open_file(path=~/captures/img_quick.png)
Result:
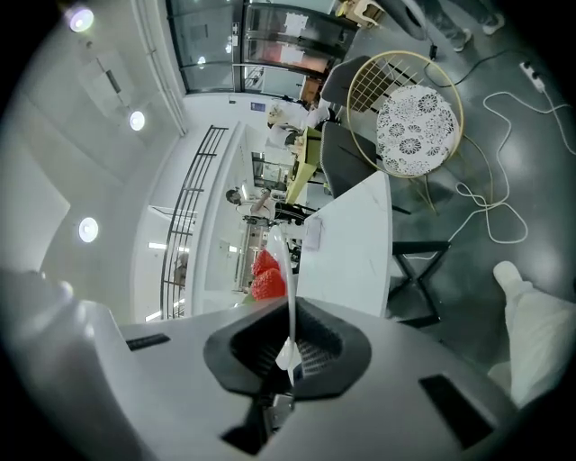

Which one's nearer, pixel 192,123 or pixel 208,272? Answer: pixel 208,272
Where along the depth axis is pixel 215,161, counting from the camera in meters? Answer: 3.43m
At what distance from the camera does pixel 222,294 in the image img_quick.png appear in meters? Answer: 2.91m
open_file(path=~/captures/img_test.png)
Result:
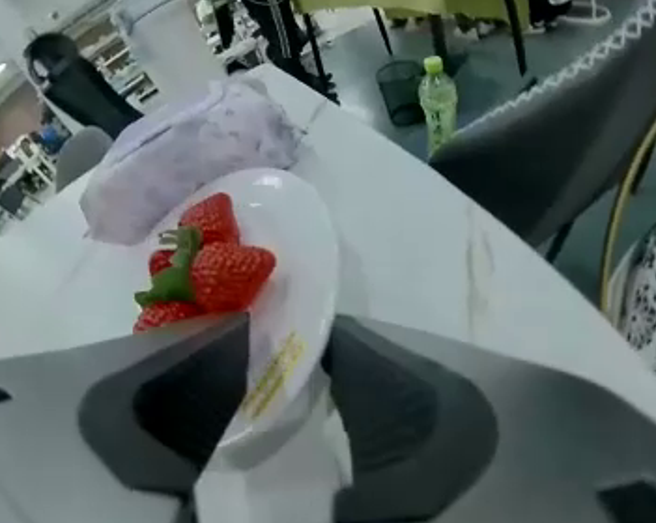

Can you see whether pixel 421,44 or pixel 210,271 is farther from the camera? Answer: pixel 421,44
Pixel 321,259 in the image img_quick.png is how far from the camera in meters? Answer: 0.61m
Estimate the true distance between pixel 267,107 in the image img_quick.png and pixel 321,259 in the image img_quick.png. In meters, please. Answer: 5.02m
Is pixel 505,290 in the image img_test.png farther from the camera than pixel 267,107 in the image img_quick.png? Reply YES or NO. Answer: NO
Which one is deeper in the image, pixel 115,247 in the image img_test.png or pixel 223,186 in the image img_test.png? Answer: pixel 115,247 in the image img_test.png
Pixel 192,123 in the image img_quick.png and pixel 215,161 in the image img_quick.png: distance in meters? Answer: 2.53m
